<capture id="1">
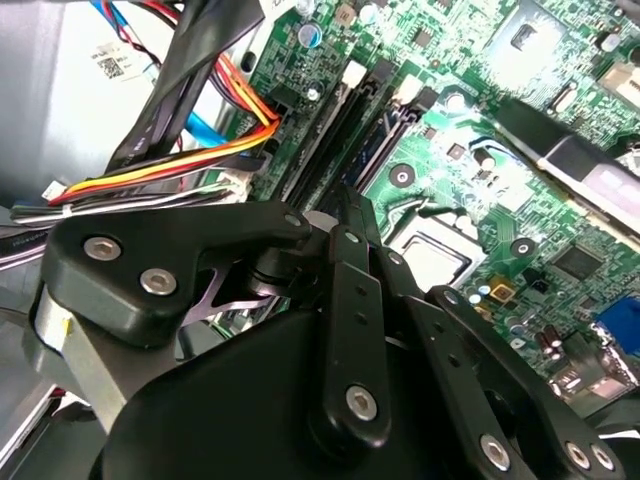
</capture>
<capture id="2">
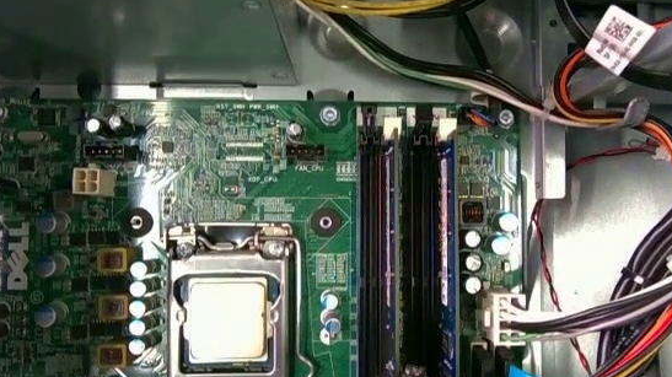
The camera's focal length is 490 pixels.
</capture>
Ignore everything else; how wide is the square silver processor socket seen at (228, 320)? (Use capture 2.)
31 millimeters wide.
